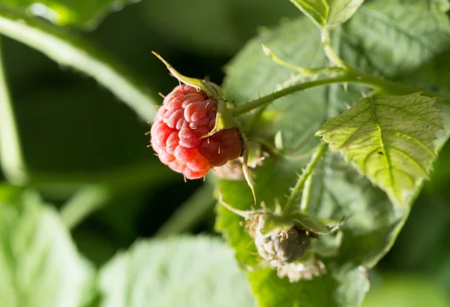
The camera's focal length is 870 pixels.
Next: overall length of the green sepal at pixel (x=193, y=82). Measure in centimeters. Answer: It's 1.4 centimeters long.
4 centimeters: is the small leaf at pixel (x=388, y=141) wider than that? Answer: no
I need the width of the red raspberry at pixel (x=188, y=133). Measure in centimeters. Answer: 1.5 centimeters or so.
